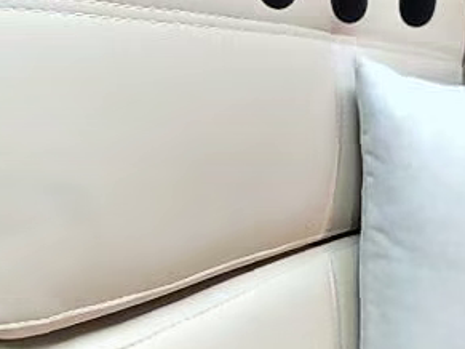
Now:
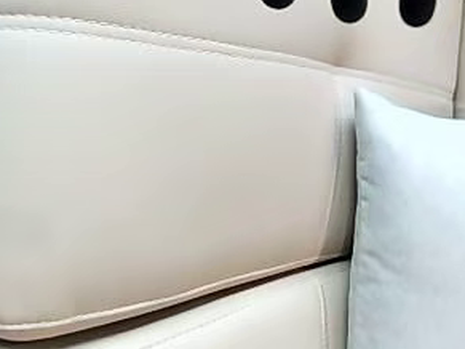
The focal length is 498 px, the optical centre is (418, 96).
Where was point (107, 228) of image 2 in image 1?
[89, 221]
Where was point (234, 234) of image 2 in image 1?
[231, 218]
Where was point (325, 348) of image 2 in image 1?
[336, 324]
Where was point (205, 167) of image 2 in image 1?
[193, 150]
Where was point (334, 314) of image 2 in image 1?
[345, 290]
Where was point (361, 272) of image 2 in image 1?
[371, 249]
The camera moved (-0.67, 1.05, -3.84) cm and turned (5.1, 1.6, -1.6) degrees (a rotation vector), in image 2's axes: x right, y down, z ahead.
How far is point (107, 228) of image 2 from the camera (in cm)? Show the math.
Match in image 1: (89, 221)
Lens distortion: small
With the camera's turn undone = (89, 221) rotated by (-5.1, -1.6, 1.6) degrees = (55, 262)
Disparity in x = 55 - 107 = -52 px
Pixels from centre = 55 - 418 = -363 px
Depth = (focal length * move right - pixels from centre * move ahead) / disparity = (498 * (-0.67) - (-363) * (-3.84)) / (-52) = (-333.66 - 1393.92) / (-52) = -1727.58 / (-52) = 33.2 cm
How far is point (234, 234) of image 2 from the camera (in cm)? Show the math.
Match in image 1: (231, 218)
Lens distortion: small
With the camera's turn undone = (231, 218) rotated by (-5.1, -1.6, 1.6) degrees = (206, 262)
Disparity in x = 206 - 234 = -28 px
Pixels from centre = 206 - 418 = -212 px
Depth = (focal length * move right - pixels from centre * move ahead) / disparity = (498 * (-0.67) - (-212) * (-3.84)) / (-28) = (-333.66 - 814.08) / (-28) = -1147.74 / (-28) = 41.0 cm
